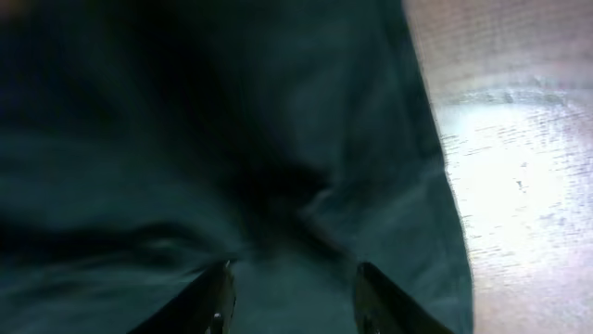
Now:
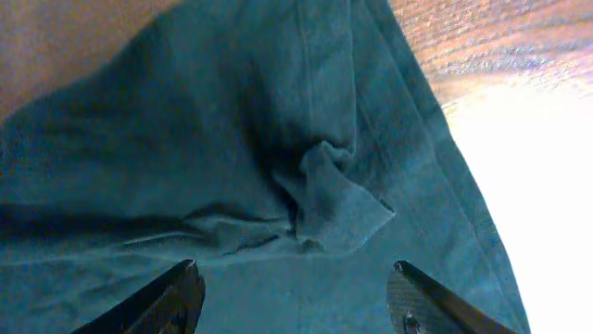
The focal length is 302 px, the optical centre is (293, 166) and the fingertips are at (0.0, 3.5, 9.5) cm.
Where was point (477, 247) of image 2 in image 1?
[446, 271]
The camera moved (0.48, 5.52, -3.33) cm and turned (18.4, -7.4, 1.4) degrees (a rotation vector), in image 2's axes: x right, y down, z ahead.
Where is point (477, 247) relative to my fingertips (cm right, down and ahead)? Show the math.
Same point in image 1: (446, 271)
Lens distortion: small
With the camera's turn undone = (446, 271) rotated by (-18.4, 7.4, -1.4) degrees = (542, 410)
Disparity in y = 410 − 247 = 163 px
Pixels from centre = 410 − 166 = 244 px
Depth = (focal length × move down − pixels from centre × move ahead) / disparity = (302 × 5.52 − 244 × (-3.33)) / 163 = (1667.04 − (-812.52)) / 163 = 2479.56 / 163 = 15.2 cm
Right of the camera = (x − centre x) × depth / focal length = (477 − 293) × 15.2 / 302 = 9.3 cm
Down from the camera = (y − centre y) × depth / focal length = (247 − 166) × 15.2 / 302 = 4.1 cm
From the fingertips = (right, down, depth) − fingertips = (9.3, 4.1, 15.2) − (0.0, 3.5, 9.5) = (9.3, 0.6, 5.7) cm
Between the fingers? no
